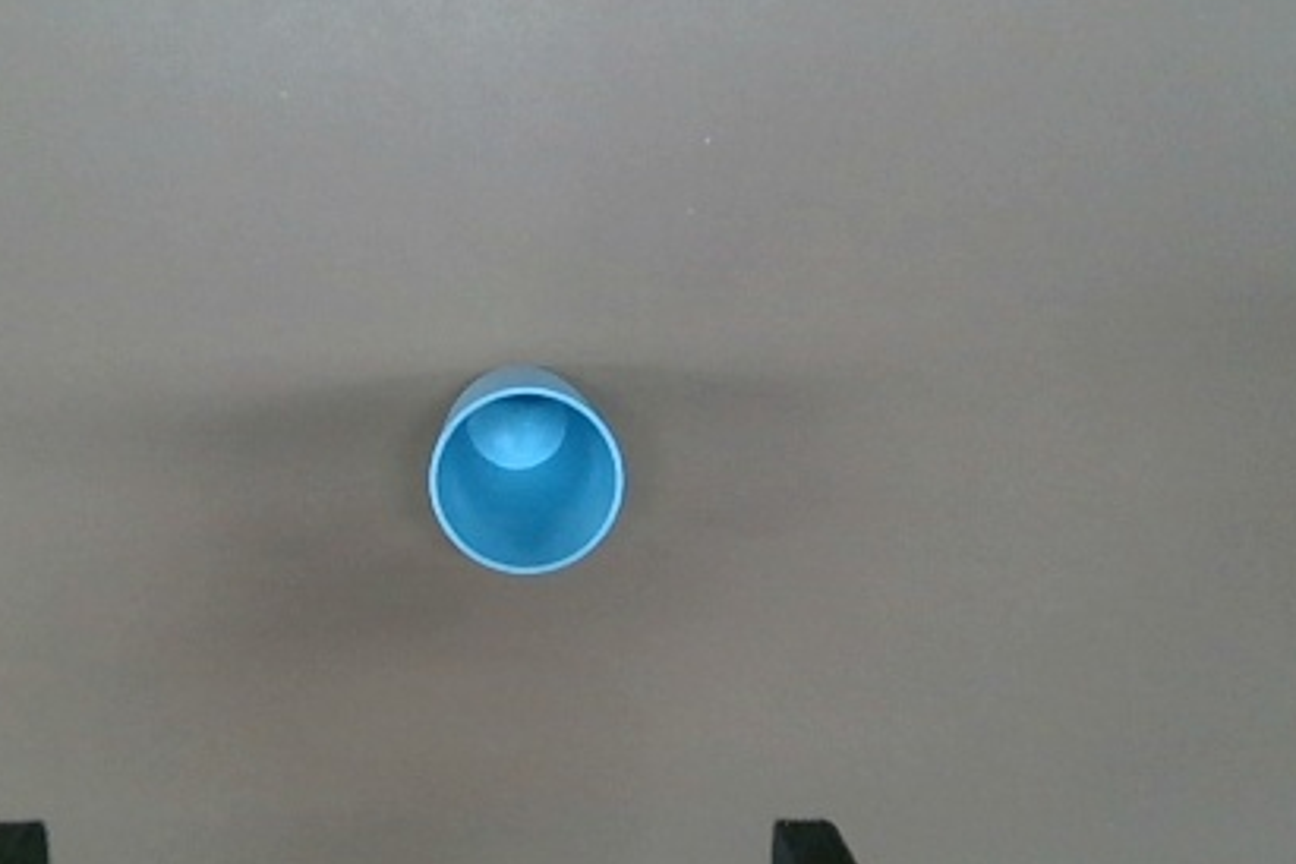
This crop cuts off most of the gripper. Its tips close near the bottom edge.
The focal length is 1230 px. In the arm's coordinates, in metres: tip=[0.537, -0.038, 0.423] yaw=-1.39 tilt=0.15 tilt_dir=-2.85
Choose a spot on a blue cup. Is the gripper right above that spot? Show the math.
Blue cup: pixel (528, 465)
Spot straight below the gripper: (453, 302)
Error right in the picture ~ 0.033 m
Error up in the picture ~ -0.078 m
Picture right, in the arm's axes = (cos(yaw), sin(yaw)) = (cos(-1.39), sin(-1.39)) = (0.180, -0.984)
Picture up, in the arm's axes = (-sin(yaw), cos(yaw)) = (0.984, 0.180)
Move = error right * picture right + error up * picture up = 0.033 * (0.180, -0.984) + (-0.078) * (0.984, 0.180) = (-0.071, -0.047) m
Goal = tip + move = (0.537, -0.038) + (-0.071, -0.047) = (0.466, -0.085) m
Length of the move = sqrt((-0.071)**2 + (-0.047)**2) = 0.085 m
Lined up (within 0.02 m)? 0.085 >= 0.02, so no
